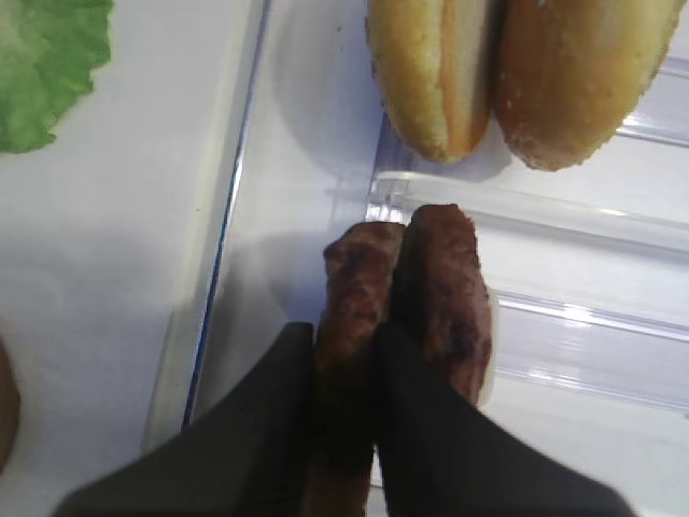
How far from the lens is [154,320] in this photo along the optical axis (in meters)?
0.216

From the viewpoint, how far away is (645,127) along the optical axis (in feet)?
0.700

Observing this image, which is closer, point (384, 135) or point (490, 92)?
point (490, 92)

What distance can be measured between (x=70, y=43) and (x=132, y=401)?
0.489 ft

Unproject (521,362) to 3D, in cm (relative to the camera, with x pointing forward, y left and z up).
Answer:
(21.3, -7.0, -4.8)

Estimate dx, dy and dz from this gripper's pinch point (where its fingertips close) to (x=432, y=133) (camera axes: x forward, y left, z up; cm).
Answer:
(2.5, -2.4, 5.6)

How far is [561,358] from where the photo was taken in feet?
0.697

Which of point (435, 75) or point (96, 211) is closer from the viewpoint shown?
point (435, 75)

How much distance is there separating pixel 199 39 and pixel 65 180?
0.080m

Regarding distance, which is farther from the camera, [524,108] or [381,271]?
[524,108]

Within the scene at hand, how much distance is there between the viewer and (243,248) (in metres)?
0.218

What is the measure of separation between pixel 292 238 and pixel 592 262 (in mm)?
122

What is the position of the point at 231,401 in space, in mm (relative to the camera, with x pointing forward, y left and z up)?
(83, 18, -25)

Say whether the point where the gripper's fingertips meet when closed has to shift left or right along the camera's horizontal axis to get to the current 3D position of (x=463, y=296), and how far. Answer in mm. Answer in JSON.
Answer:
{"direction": "right", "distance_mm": 27}

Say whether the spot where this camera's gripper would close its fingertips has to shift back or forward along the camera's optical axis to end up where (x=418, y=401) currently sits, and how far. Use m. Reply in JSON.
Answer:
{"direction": "back", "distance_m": 0.039}

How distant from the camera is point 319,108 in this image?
0.219 meters

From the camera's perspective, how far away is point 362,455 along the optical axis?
0.104 metres

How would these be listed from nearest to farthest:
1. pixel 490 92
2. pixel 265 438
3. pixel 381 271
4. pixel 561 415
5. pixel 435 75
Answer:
pixel 265 438 < pixel 381 271 < pixel 435 75 < pixel 490 92 < pixel 561 415

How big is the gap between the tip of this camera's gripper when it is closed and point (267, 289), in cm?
10.0

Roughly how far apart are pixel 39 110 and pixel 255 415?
0.645ft

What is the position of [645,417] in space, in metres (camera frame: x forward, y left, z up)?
(0.211, -0.119, -0.070)

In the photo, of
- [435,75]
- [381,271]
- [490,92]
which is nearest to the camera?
[381,271]

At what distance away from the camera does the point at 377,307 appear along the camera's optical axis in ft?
0.360

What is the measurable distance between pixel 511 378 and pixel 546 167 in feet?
0.298

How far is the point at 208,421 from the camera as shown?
77mm

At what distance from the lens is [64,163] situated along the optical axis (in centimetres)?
21.9

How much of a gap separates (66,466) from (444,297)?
0.185 m
